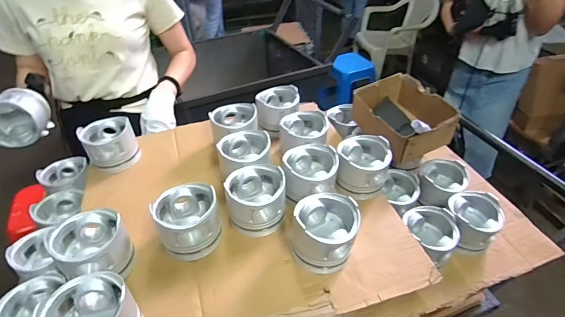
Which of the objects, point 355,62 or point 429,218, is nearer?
point 429,218

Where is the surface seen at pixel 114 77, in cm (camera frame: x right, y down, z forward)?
(-45.6, -21.9, 94.5)

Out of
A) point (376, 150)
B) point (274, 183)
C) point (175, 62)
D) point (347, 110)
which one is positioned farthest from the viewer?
point (175, 62)

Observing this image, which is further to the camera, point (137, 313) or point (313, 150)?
point (313, 150)

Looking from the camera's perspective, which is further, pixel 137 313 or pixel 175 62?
pixel 175 62

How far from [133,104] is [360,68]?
5.001ft

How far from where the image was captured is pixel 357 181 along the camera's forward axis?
0.665 meters

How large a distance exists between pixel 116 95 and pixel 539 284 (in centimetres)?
179.2

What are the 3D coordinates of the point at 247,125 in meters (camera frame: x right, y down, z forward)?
(-0.075, -0.072, 0.748)

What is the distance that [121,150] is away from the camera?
752 millimetres

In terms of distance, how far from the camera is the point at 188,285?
55.1 centimetres

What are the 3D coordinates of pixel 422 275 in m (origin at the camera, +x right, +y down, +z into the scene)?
(0.228, 0.191, 0.570)

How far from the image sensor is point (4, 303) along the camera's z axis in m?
0.555

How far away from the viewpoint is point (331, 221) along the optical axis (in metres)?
0.609

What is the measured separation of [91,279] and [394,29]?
264.1cm

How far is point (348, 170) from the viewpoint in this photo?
660mm

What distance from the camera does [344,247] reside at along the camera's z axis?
0.543 m

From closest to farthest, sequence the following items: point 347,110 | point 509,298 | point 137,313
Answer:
point 137,313 → point 347,110 → point 509,298

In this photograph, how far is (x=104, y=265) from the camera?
0.516 metres

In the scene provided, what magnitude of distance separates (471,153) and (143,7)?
58.00 inches

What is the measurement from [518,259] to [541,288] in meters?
1.048

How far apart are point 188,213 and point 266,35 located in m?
1.935

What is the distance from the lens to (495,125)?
5.327ft
